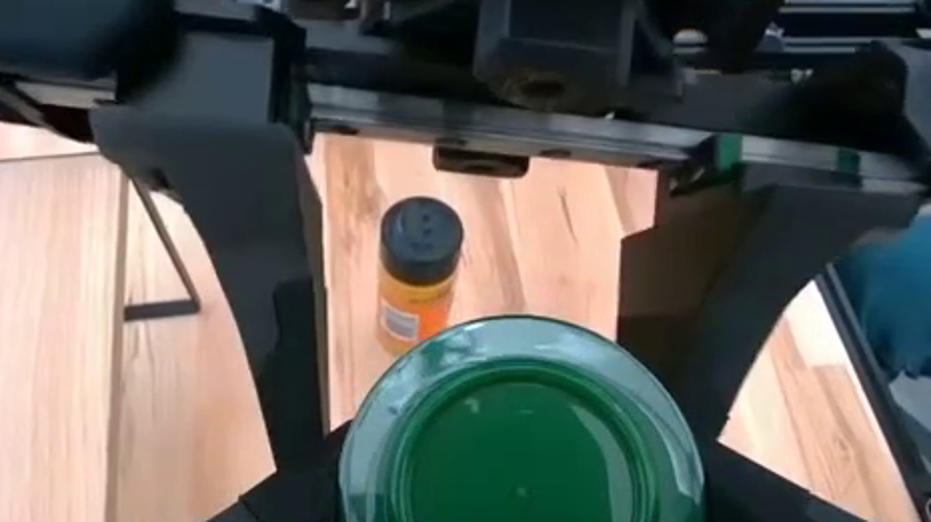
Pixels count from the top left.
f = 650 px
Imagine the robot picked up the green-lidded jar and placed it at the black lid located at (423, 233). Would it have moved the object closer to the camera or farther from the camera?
farther

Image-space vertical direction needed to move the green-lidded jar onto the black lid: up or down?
up

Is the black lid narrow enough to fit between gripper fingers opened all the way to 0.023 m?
nope

